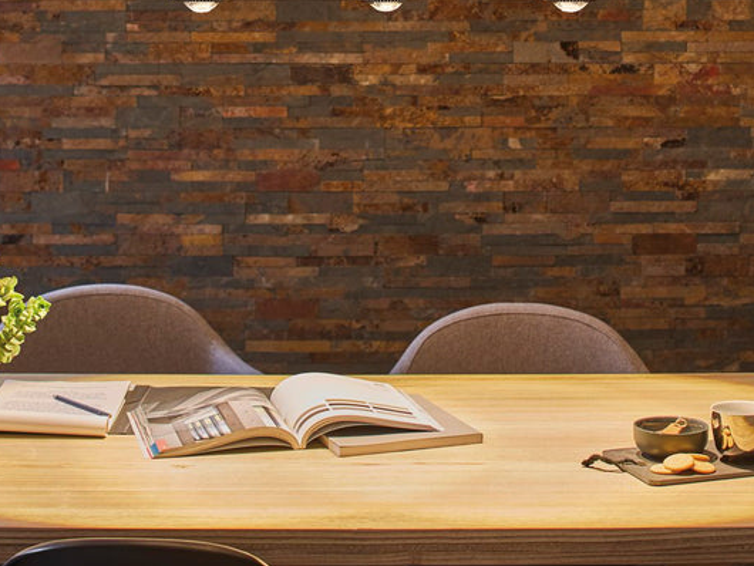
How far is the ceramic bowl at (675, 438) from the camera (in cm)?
218.6
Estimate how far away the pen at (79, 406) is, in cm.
249.2
